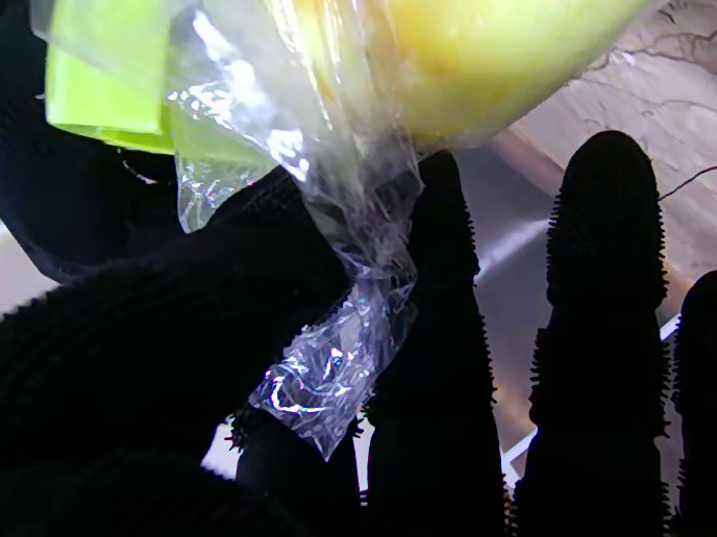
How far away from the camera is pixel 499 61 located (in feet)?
0.301

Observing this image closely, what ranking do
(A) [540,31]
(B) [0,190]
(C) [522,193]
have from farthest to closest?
(C) [522,193] → (B) [0,190] → (A) [540,31]

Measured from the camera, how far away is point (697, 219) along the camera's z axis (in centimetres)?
31.0

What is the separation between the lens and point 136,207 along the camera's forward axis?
18.5 centimetres

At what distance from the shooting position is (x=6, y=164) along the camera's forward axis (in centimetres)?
18.2

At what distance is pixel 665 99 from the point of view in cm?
23.4

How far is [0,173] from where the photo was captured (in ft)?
0.600

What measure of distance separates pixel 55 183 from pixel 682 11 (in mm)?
206

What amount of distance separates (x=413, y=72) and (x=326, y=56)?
0.047 ft

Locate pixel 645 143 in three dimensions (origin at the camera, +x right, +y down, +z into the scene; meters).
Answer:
(0.160, -0.070, 0.295)

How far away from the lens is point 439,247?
11.0 centimetres

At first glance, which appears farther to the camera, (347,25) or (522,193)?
(522,193)

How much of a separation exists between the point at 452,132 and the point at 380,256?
0.027 metres

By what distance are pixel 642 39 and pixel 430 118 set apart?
0.165m

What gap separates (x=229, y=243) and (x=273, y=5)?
0.042 metres

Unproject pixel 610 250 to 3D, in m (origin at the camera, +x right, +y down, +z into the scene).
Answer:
(0.044, -0.003, 0.093)

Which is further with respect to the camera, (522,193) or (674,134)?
(522,193)

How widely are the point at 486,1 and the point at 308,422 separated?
0.079m

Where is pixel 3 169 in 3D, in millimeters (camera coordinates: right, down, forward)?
(-101, -29, 182)

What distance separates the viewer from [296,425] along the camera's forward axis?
10.9 centimetres

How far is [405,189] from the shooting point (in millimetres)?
102

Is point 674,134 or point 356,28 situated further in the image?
point 674,134

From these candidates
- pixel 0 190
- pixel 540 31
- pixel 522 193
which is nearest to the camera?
pixel 540 31
